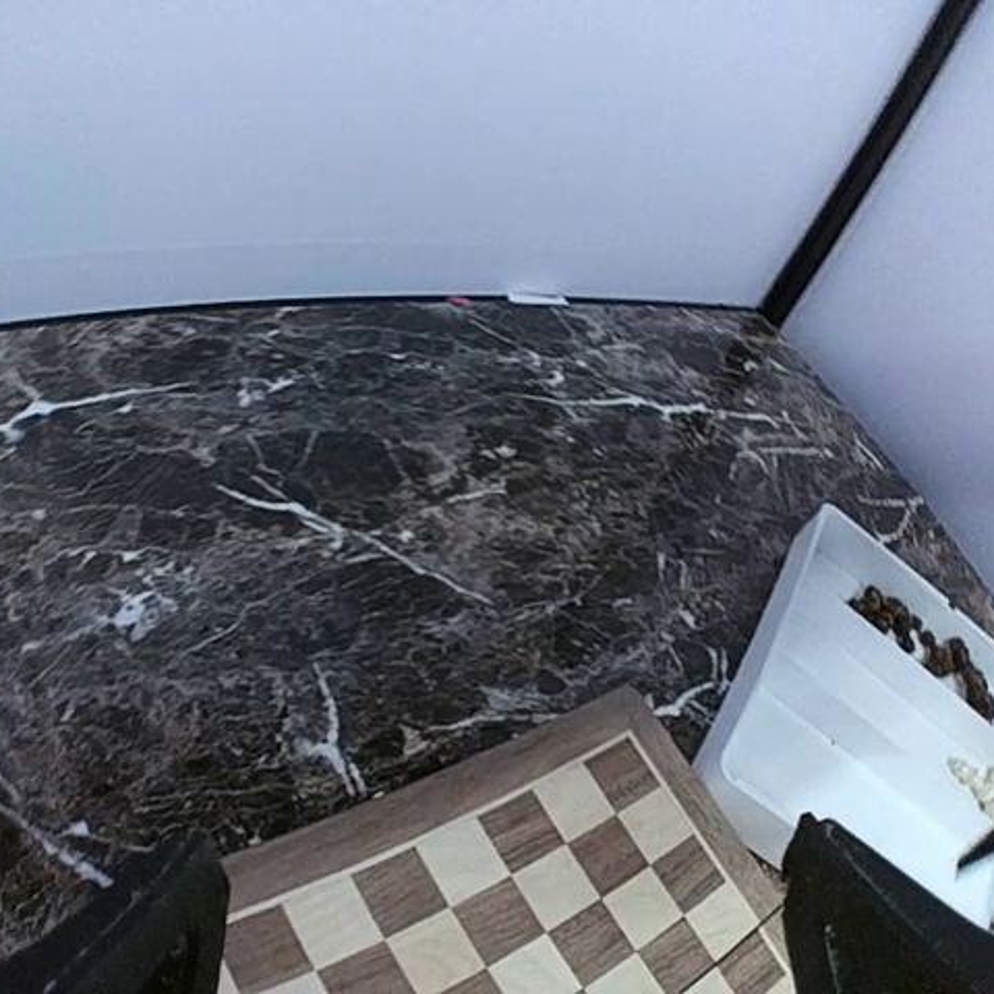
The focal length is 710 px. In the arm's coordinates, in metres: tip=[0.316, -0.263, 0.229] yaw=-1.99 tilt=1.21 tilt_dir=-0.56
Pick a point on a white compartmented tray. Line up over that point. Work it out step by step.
White compartmented tray: pixel (835, 729)
Going straight down, the gripper lands at: (335, 977)
Error right in the picture ≈ 0.302 m
Error up in the picture ≈ 0.149 m
Picture right, in the arm's axes = (cos(yaw), sin(yaw)) = (cos(-1.99), sin(-1.99)) = (-0.407, -0.913)
Picture up, in the arm's axes = (-sin(yaw), cos(yaw)) = (0.913, -0.407)
Move = error right · picture right + error up · picture up = 0.302 · (-0.407, -0.913) + 0.149 · (0.913, -0.407) = (0.013, -0.336) m
Target = tip + move = (0.316, -0.263) + (0.013, -0.336) = (0.329, -0.599) m
Distance to move = √(0.013² + (-0.336)²) = 0.336 m
Lined up to begin with (within 0.02 m)? 0.336 ≥ 0.02, so no
